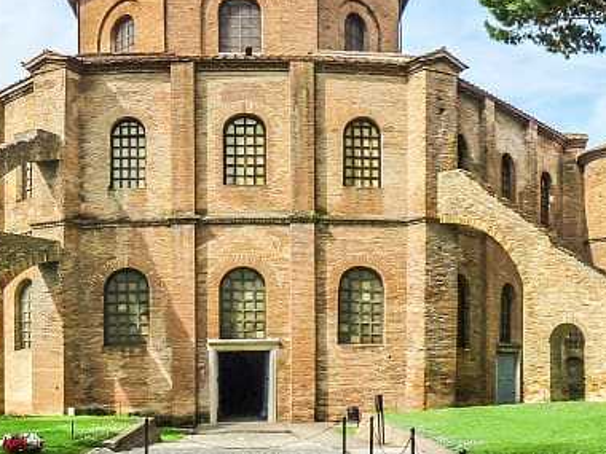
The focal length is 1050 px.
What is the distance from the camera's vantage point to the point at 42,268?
86.4 ft

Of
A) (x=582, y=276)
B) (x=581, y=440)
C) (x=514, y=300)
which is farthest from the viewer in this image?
(x=514, y=300)

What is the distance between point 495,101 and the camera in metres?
30.0

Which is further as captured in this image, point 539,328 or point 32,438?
point 539,328

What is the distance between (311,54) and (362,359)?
781cm

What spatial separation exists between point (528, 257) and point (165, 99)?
9.93 m

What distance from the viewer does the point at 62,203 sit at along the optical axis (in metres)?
26.2

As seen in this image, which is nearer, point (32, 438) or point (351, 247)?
point (32, 438)

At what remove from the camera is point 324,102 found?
2668 centimetres

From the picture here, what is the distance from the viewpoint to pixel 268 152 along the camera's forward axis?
26.6 metres

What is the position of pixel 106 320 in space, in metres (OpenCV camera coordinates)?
(-4.91, 2.35, 26.49)

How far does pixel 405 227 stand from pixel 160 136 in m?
6.63

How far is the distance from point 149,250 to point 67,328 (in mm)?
2729

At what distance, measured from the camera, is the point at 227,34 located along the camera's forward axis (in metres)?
29.7

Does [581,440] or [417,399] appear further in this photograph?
[417,399]

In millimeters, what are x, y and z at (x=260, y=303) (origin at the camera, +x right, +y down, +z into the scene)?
(-1056, 1923, 26514)

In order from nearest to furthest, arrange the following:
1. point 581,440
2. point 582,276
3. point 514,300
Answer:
point 581,440
point 582,276
point 514,300

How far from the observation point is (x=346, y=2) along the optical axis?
3028 centimetres

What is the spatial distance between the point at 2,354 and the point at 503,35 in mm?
15509

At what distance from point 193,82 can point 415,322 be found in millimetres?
8192

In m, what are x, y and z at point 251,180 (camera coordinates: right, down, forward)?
(-1.31, -1.18, 26.72)

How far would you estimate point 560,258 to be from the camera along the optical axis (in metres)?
25.1

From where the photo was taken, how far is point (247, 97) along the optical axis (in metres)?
26.7
